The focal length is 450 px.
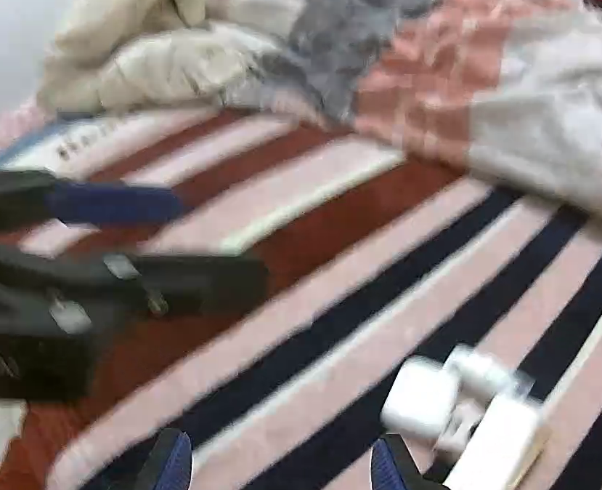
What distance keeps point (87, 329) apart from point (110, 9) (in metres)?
0.70

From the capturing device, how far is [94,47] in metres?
0.65

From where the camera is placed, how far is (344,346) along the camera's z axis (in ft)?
1.03

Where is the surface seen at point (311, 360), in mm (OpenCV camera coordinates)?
(8, 80, 305)

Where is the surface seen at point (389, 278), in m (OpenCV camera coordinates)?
(0.072, 0.026, 0.361)

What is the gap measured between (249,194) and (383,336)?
0.22m

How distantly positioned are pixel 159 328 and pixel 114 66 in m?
0.52

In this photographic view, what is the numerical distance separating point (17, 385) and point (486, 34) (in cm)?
54.6

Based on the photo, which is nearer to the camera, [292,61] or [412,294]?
[412,294]

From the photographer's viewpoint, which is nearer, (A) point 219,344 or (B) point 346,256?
(A) point 219,344

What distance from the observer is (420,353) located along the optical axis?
304 millimetres

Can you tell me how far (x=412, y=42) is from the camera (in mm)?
500

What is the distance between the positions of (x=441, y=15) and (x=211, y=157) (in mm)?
370

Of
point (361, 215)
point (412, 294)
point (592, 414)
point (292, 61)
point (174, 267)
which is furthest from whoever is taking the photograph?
point (292, 61)

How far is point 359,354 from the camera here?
0.31 meters

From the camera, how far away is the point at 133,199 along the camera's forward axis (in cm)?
19.6

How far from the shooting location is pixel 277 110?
598 mm

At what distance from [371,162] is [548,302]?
252 mm

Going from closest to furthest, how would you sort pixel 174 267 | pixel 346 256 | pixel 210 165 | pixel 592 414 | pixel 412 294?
pixel 174 267 → pixel 592 414 → pixel 412 294 → pixel 346 256 → pixel 210 165

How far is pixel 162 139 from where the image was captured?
0.59 m

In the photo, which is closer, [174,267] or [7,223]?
[174,267]

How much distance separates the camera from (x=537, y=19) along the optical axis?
0.46m

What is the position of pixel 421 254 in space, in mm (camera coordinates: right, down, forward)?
(105, 6, 382)
